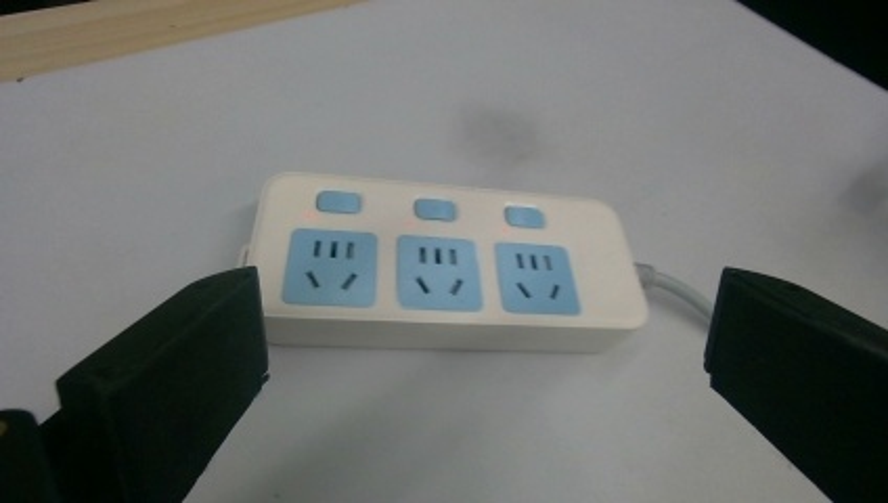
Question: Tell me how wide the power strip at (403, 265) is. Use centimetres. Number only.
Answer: 7.2

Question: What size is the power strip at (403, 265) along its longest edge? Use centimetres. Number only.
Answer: 16.5

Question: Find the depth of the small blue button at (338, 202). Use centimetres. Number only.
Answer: 19.3

